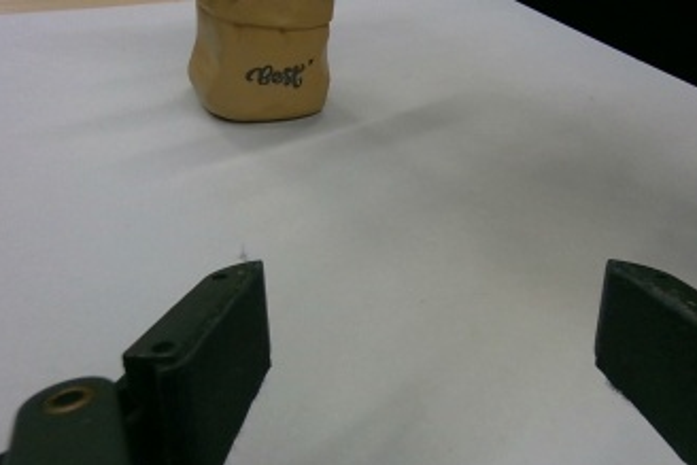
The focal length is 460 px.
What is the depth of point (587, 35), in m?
0.580
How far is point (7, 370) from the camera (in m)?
0.152
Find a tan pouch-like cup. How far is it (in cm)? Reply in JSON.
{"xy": [258, 69], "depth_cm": 25.3}
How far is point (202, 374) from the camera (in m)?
0.068
